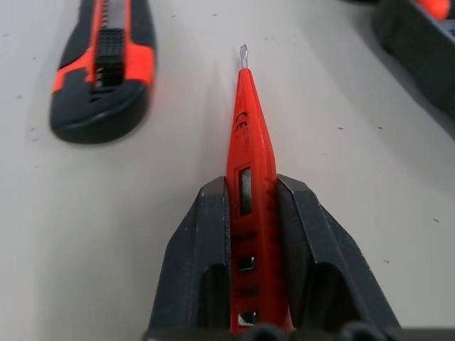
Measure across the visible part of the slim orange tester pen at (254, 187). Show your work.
True span ≈ 1.5 cm
Edge pixels: (228, 188), (275, 187)
Span in the image = √((275 − 228)² + (188 − 187)²) = 47 px
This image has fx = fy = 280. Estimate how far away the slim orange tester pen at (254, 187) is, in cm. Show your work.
Depth = focal length × true span ÷ span in the image = 280 × 1.5 ÷ 47 = 8.9 cm
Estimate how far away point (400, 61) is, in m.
0.15
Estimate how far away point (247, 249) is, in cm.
8.0
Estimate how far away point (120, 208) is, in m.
0.10
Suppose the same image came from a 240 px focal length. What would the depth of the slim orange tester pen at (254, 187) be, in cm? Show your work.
Depth = focal length × true span ÷ span in the image = 240 × 1.5 ÷ 47 = 7.7 cm
